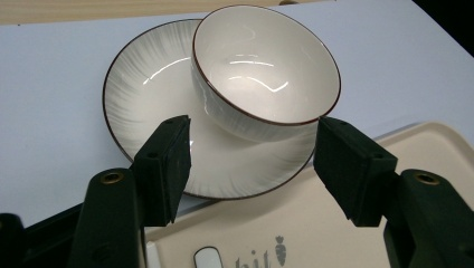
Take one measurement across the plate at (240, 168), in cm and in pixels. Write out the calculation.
True size ≈ 16.7 cm
Edge pixels: (122, 49), (270, 190)
Size in pixels = √((270 - 122)² + (190 - 49)²) = 204 px
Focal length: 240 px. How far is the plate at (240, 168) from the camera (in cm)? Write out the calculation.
Distance from the camera = focal length · true size / size in pixels = 240 · 16.7 / 204 = 19.6 cm
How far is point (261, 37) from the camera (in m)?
0.22
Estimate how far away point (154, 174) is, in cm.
7.2
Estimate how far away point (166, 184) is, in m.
0.07
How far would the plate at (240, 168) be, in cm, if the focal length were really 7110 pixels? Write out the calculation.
Distance from the camera = focal length · true size / size in pixels = 7110 · 16.7 / 204 = 582.0 cm
